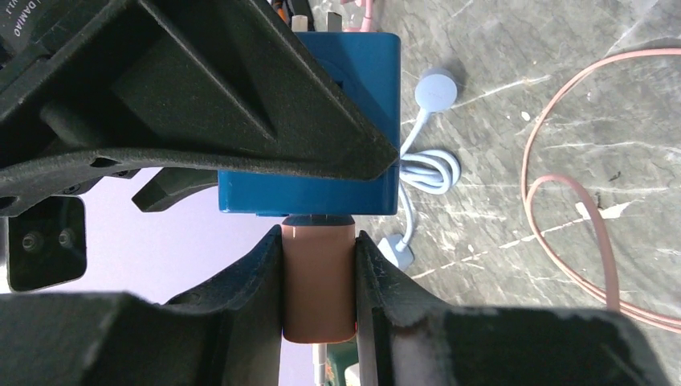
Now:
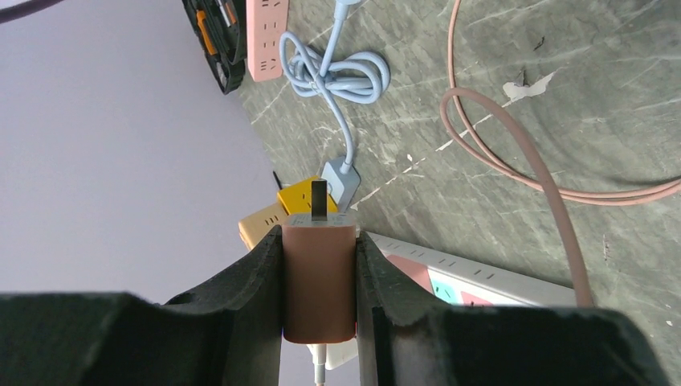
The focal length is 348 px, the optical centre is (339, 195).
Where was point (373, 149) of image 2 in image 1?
[433, 233]
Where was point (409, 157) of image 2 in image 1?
[471, 247]
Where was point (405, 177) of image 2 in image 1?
[463, 265]
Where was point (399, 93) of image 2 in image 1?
[467, 190]
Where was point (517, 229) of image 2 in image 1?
hidden
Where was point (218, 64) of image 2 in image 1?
hidden
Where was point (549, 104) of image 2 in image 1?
[623, 229]
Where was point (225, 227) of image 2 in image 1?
hidden
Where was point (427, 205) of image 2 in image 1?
[484, 296]
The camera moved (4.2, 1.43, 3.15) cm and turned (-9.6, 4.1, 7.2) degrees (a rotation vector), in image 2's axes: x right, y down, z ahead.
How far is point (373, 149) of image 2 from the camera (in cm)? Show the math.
Same point in image 1: (433, 233)
Lens distortion: small
Without the rotation = (433, 233) rotated by (9.6, -4.1, -7.2) degrees = (407, 164)
Parallax in x = 407 − 373 = 34 px
Pixels from centre = 407 − 339 = 68 px
Depth = (focal length × move right − pixels from centre × move ahead) ÷ parallax = (348 × 4.2 − 68 × 3.15) ÷ 34 = (1461.6 − 214.2) ÷ 34 = 1247.4 ÷ 34 = 36.7 cm
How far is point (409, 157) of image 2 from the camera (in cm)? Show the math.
Same point in image 1: (471, 247)
Lens distortion: small
Without the rotation = (471, 247) rotated by (9.6, -4.1, -7.2) degrees = (444, 173)
Parallax in x = 444 − 409 = 35 px
Pixels from centre = 444 − 339 = 105 px
Depth = (focal length × move right − pixels from centre × move ahead) ÷ parallax = (348 × 4.2 − 105 × 3.15) ÷ 35 = (1461.6 − 330.75) ÷ 35 = 1130.85 ÷ 35 = 32.3 cm
